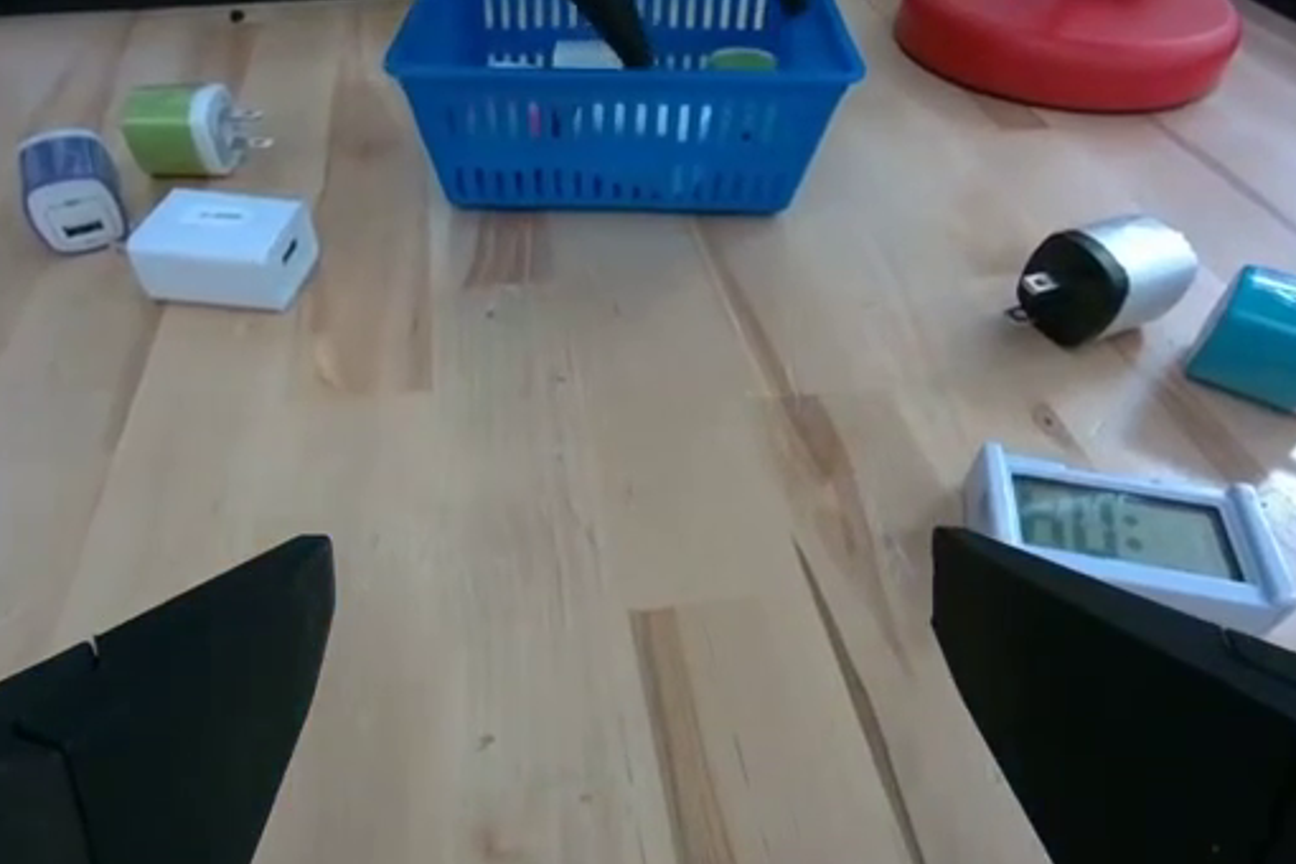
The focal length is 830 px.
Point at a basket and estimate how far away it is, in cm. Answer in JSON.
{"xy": [687, 138], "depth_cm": 27.6}
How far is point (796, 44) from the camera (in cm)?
31.9
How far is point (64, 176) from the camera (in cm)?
27.8
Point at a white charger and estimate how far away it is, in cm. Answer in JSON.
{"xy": [224, 247], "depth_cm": 25.7}
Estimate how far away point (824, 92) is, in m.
0.260
